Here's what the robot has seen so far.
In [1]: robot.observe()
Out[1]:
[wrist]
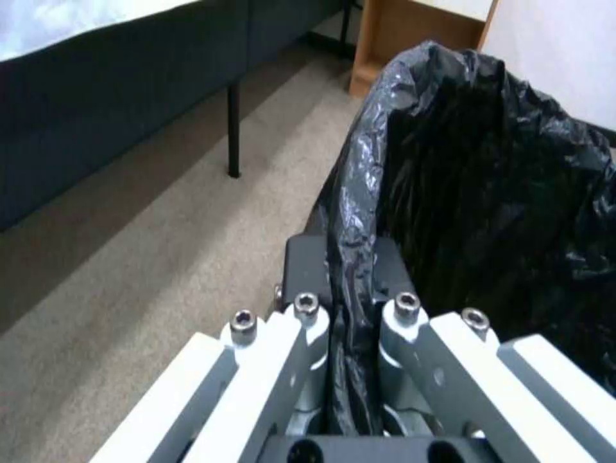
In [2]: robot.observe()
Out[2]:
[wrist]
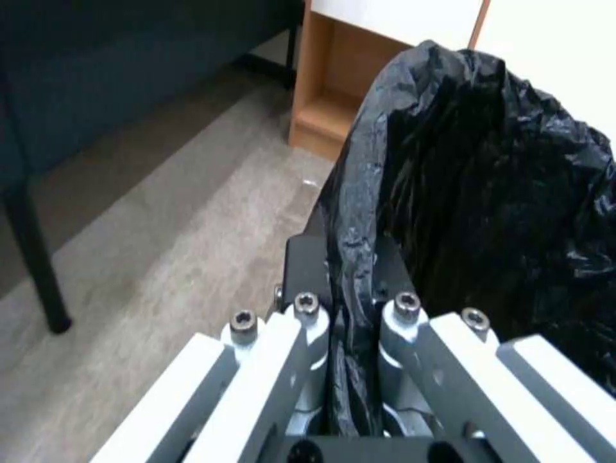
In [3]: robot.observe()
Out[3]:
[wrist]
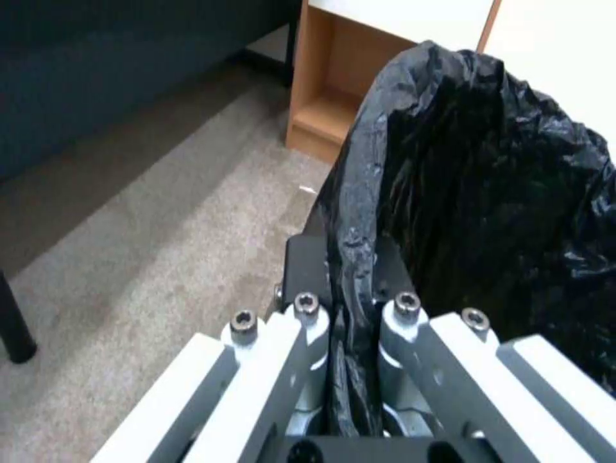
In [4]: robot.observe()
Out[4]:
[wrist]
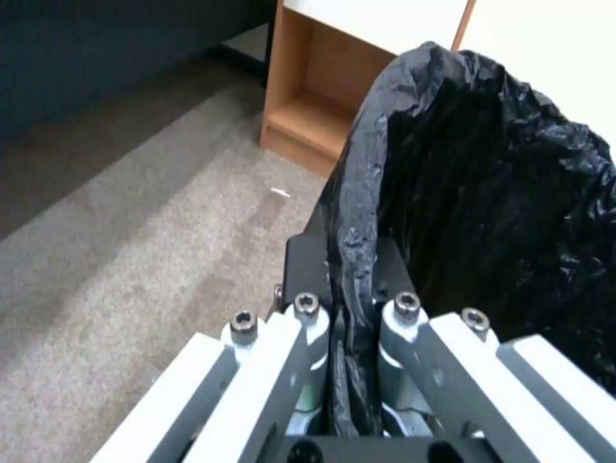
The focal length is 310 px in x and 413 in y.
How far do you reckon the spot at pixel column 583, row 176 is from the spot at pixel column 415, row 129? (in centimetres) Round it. 11 cm.
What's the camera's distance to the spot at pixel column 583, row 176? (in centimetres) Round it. 18 cm.
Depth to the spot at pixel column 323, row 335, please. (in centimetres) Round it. 10 cm.
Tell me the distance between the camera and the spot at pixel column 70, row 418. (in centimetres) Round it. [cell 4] 36 cm.
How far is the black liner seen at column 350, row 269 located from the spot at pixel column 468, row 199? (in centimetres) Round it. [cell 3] 13 cm.
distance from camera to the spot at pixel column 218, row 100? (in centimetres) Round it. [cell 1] 98 cm.
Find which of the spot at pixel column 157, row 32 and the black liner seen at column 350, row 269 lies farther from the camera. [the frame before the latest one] The spot at pixel column 157, row 32.
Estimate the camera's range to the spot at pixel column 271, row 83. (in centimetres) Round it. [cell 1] 113 cm.
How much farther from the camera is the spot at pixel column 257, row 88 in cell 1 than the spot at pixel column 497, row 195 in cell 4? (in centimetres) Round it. 89 cm.
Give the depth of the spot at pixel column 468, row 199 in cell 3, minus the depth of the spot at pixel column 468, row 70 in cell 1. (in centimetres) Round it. 4 cm.
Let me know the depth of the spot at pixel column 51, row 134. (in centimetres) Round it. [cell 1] 28 cm.
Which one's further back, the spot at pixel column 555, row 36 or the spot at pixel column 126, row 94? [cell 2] The spot at pixel column 555, row 36.
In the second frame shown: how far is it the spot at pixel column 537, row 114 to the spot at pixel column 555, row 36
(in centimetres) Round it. 106 cm.
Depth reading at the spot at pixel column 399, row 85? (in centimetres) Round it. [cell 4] 14 cm.
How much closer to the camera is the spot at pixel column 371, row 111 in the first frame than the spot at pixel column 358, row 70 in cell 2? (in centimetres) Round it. 93 cm.
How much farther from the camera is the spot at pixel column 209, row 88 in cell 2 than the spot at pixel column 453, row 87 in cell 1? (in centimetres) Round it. 88 cm.
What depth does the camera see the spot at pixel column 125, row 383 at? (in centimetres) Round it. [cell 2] 41 cm.
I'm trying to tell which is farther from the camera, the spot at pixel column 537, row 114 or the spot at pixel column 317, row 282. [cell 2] The spot at pixel column 537, row 114.
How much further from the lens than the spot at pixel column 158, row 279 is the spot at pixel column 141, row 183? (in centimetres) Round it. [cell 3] 14 cm.
